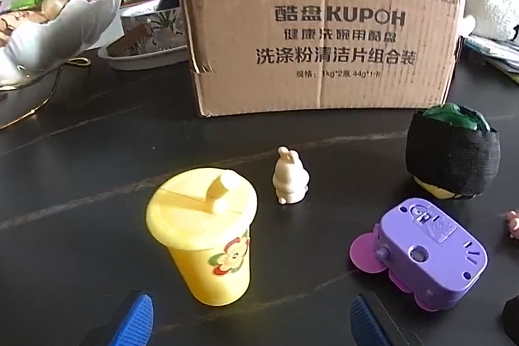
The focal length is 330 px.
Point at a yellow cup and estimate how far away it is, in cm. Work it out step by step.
Position in the image: (200, 214)
Endpoints: (149, 230), (249, 240)
Apparent span = √((249 − 149)² + (240 − 230)²) = 100 px
Actual span ≈ 3.9 cm
Depth = focal length × actual span ÷ apparent span = 330 × 3.9 ÷ 100 = 12.9 cm
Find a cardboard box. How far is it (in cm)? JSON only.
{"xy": [296, 22], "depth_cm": 21.8}
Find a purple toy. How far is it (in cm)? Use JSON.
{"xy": [427, 253], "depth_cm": 13.4}
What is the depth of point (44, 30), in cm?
26.0
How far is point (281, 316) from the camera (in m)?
0.149
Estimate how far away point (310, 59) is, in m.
0.241
